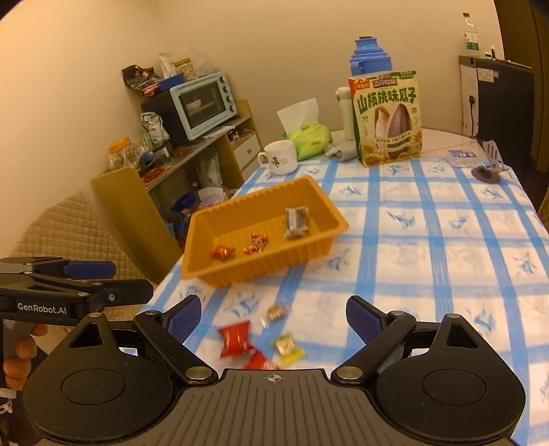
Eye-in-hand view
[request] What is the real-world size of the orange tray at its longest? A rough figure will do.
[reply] 28 cm.
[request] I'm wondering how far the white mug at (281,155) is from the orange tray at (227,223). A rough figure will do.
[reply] ~26 cm
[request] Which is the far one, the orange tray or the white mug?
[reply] That's the white mug.
